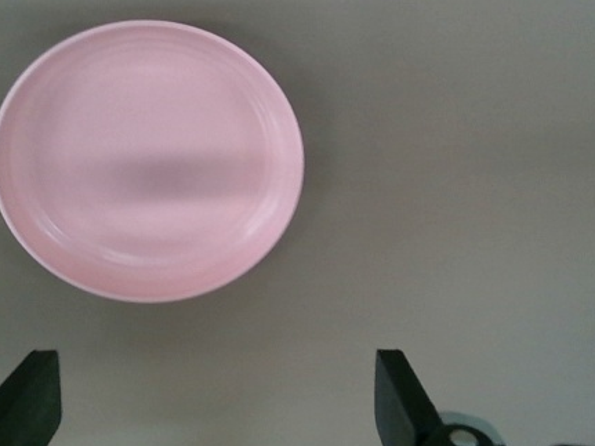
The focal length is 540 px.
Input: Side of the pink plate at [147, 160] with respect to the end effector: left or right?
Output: Left
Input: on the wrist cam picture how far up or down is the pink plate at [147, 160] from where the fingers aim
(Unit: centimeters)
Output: Up by 4.3 centimetres
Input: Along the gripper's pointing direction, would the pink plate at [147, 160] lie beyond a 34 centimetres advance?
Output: No
